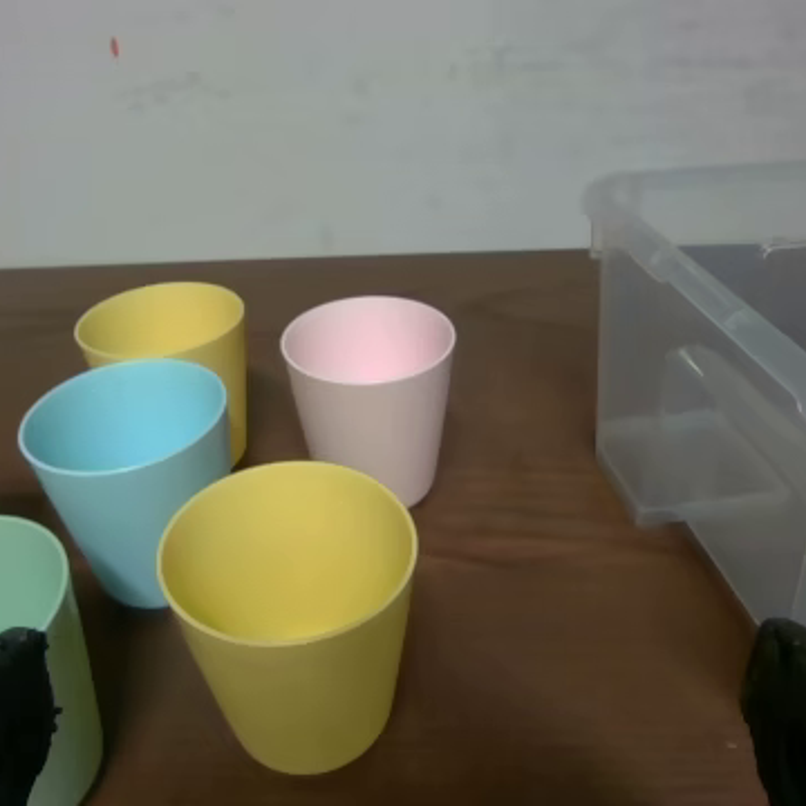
Quick question, how long is the yellow cup at [292, 540]? 97 mm
I'd like to know the width of the yellow cup at [292, 540]. 68 mm
